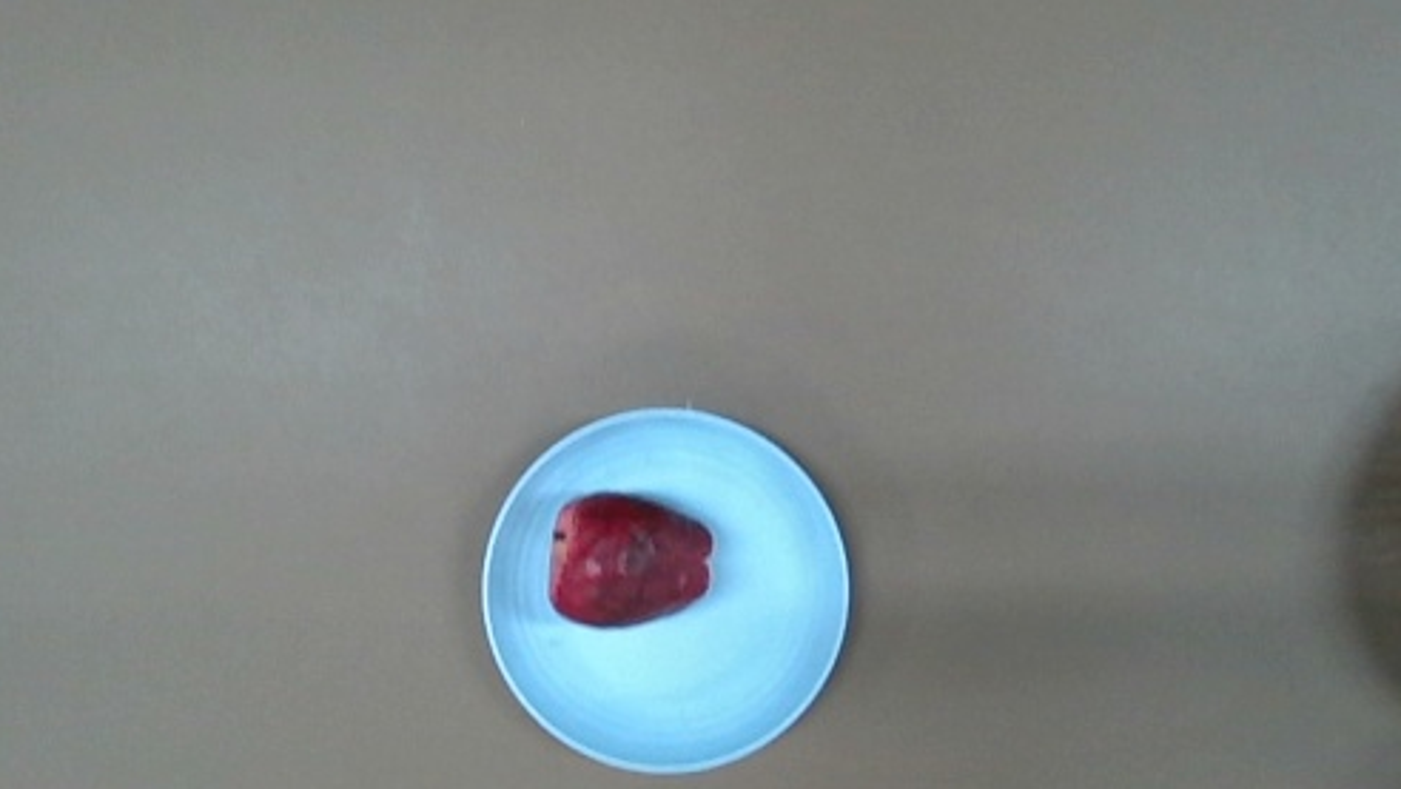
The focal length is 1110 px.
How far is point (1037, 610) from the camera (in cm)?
62.2
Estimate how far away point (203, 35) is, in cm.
60.2
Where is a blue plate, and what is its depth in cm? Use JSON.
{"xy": [696, 687], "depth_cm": 61.7}
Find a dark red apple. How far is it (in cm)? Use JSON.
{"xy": [627, 559], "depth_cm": 55.8}
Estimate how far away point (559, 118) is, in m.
0.605
